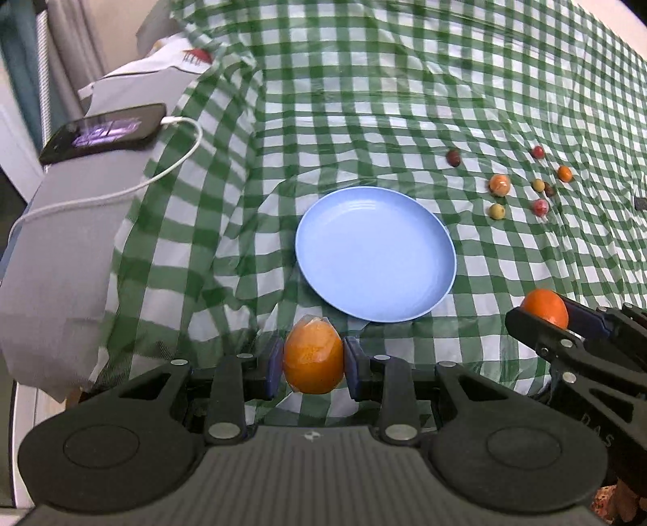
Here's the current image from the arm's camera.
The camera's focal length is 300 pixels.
[request] depth of the spot at pixel 501,197
[reply] The depth is 45 centimeters.
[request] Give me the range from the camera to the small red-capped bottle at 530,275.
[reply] I can't answer that: there isn't a small red-capped bottle in the photo.
[request] which one closer to camera, the spot at pixel 452,171 or the spot at pixel 537,326?
[reply] It looks like the spot at pixel 537,326 is nearer.
